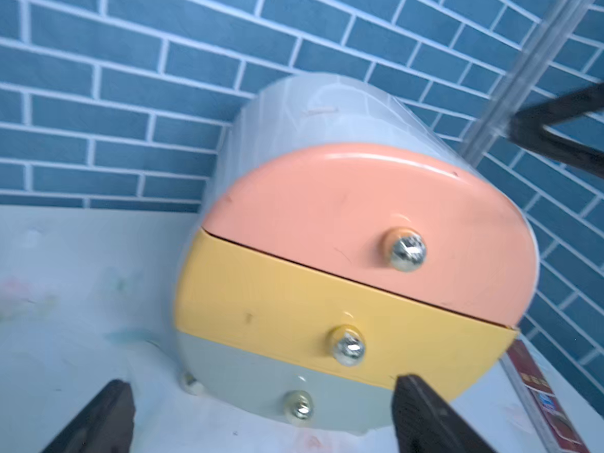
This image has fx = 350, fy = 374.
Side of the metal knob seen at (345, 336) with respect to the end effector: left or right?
right
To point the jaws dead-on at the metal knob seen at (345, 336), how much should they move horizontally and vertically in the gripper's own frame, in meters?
right: 0.050, down: 0.085
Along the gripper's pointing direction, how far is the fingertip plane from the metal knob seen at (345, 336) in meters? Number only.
0.088
